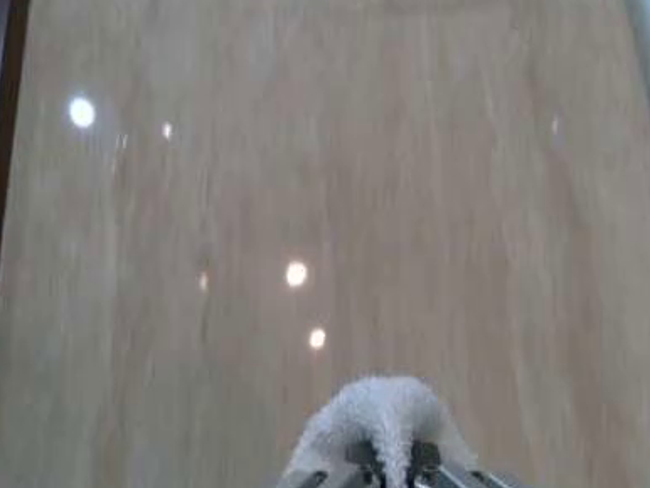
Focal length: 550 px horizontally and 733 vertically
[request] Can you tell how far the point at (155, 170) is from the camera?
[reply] Maybe 0.433 meters.
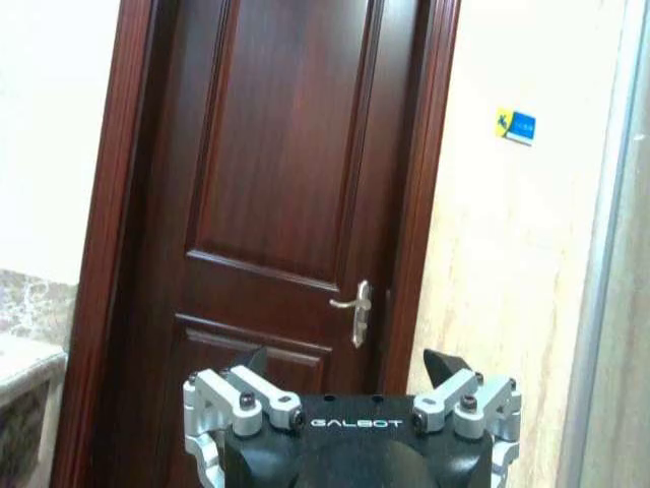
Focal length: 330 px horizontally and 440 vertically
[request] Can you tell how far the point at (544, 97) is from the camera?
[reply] Maybe 0.934 meters.
